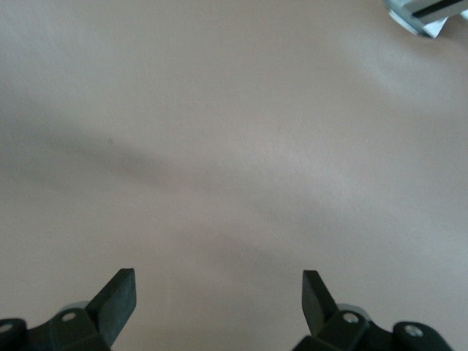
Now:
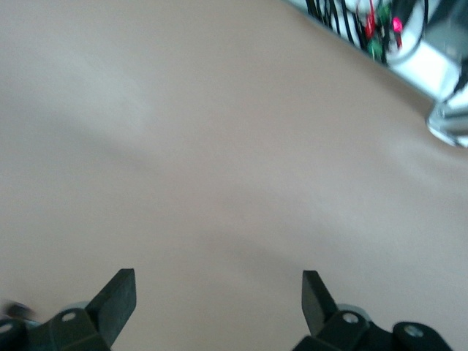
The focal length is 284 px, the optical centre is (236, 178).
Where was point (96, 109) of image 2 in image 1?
out of view
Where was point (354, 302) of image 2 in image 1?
[281, 258]
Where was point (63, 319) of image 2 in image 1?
on the gripper
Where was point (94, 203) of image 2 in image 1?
out of view
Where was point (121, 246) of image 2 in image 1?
out of view
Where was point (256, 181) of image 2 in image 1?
[121, 76]
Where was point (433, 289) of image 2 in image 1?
[383, 237]
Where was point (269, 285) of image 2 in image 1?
[156, 239]
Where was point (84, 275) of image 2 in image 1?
out of view
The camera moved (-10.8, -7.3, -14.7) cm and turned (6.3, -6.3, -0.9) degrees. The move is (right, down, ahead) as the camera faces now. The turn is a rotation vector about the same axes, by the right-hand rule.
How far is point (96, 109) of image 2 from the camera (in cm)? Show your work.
Same point in image 1: out of view, so can't triangulate
Depth by eye ≈ 40.1 cm
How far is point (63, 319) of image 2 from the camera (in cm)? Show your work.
Same point in image 1: it moves with the camera, so can't triangulate
Depth by eye ≈ 10.3 cm
